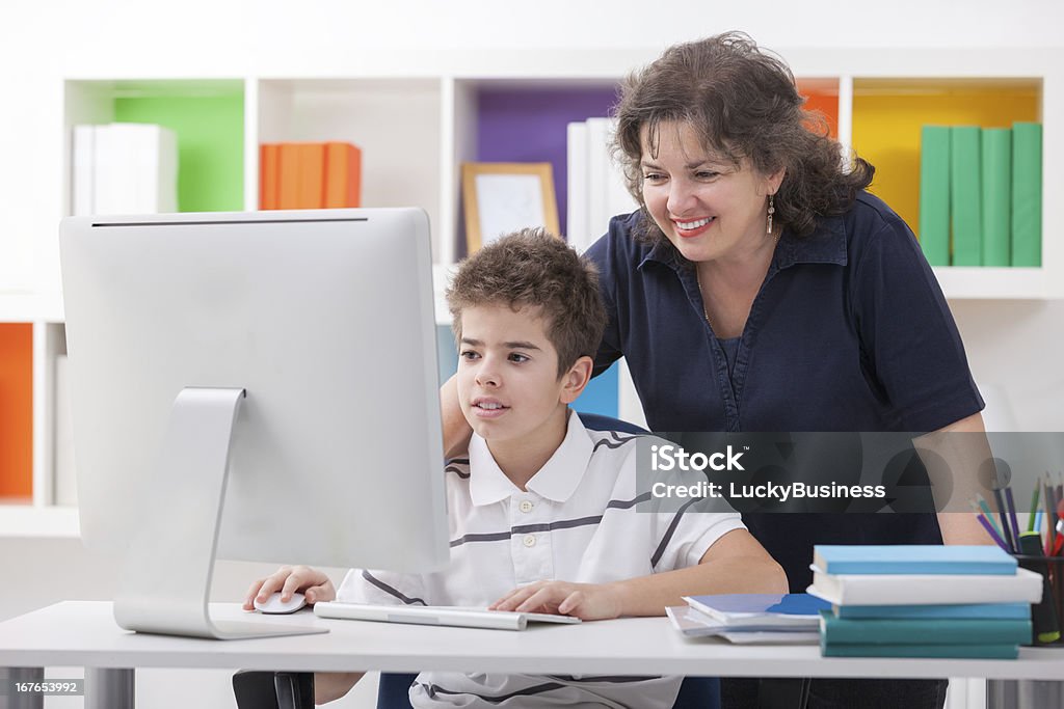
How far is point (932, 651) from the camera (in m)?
2.896
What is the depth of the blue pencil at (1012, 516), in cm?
309.6
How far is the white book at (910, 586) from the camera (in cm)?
289.6
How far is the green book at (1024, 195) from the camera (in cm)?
449.4
